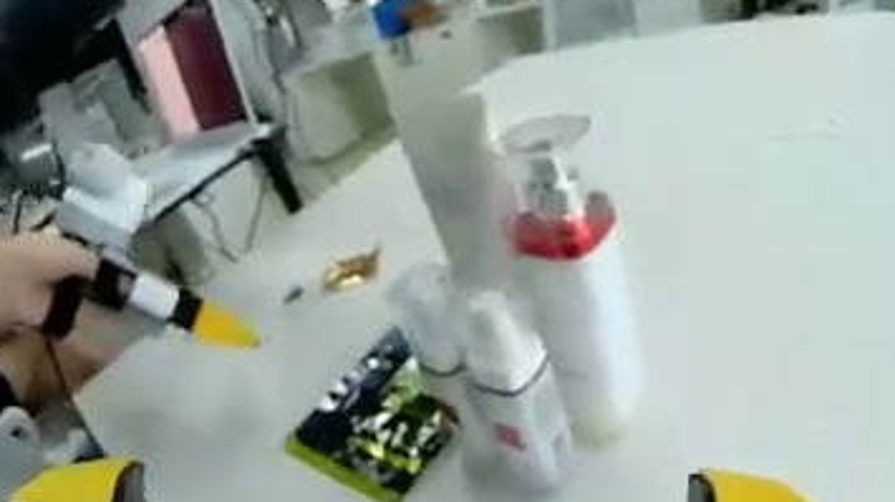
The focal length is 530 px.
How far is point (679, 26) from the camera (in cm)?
207.0
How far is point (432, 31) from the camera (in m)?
2.86
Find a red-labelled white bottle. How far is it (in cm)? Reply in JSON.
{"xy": [563, 223], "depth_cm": 20.8}
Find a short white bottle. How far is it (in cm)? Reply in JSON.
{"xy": [513, 394], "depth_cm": 20.7}
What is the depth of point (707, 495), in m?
0.09
